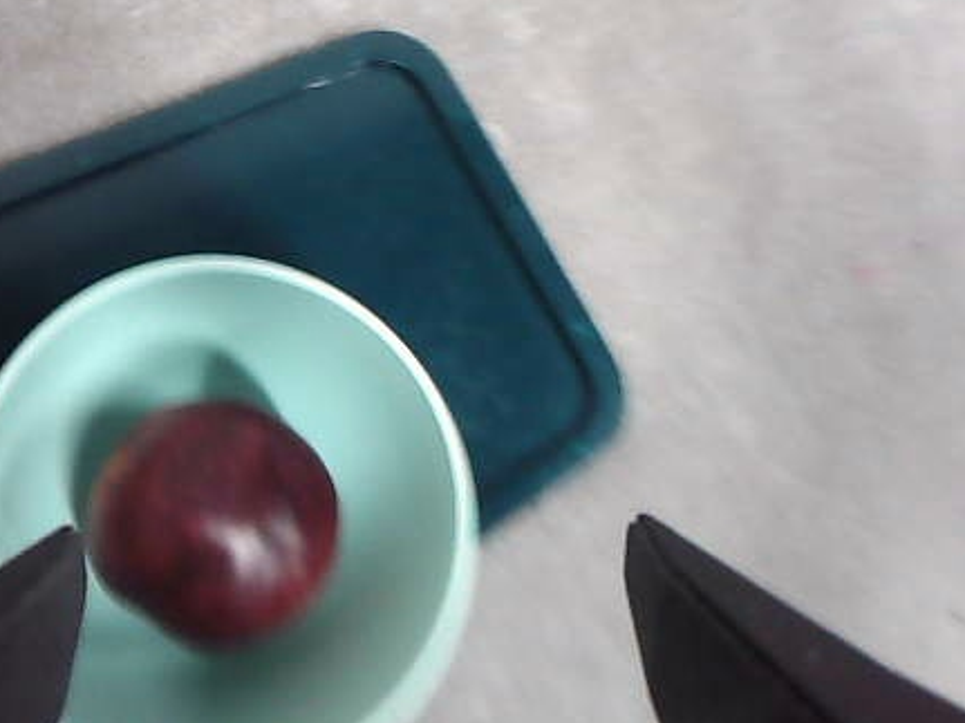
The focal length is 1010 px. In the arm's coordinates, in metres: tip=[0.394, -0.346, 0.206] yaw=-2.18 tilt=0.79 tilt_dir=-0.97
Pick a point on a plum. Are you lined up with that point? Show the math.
Plum: pixel (218, 520)
Going straight down, the gripper lands at: (173, 626)
Gap right in the image: about 0.007 m
Gap up in the image: about 0.025 m
Image right, in the arm's axes = (cos(yaw), sin(yaw)) = (cos(-2.18), sin(-2.18)) = (-0.572, -0.820)
Image up, in the arm's axes = (-sin(yaw), cos(yaw)) = (0.820, -0.572)
Move = gap right * image right + gap up * image up = 0.007 * (-0.572, -0.820) + 0.025 * (0.820, -0.572) = (0.016, -0.020) m
Target = tip + move = (0.394, -0.346) + (0.016, -0.020) = (0.410, -0.366) m
Distance to move = sqrt(0.016^2 + (-0.020)^2) = 0.026 m
Lined up (within 0.02 m)? 0.026 >= 0.02, so no
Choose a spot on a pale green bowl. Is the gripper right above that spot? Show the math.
Pale green bowl: pixel (410, 419)
Going straight down, the gripper lands at: (173, 626)
Gap right in the image: about 0.057 m
Gap up in the image: about 0.052 m
Image right, in the arm's axes = (cos(yaw), sin(yaw)) = (cos(-2.18), sin(-2.18)) = (-0.572, -0.820)
Image up, in the arm's axes = (-sin(yaw), cos(yaw)) = (0.820, -0.572)
Move = gap right * image right + gap up * image up = 0.057 * (-0.572, -0.820) + 0.052 * (0.820, -0.572) = (0.010, -0.076) m
Target = tip + move = (0.394, -0.346) + (0.010, -0.076) = (0.404, -0.422) m
Distance to move = sqrt(0.010^2 + (-0.076)^2) = 0.077 m
Lined up (within 0.02 m)? 0.077 >= 0.02, so no
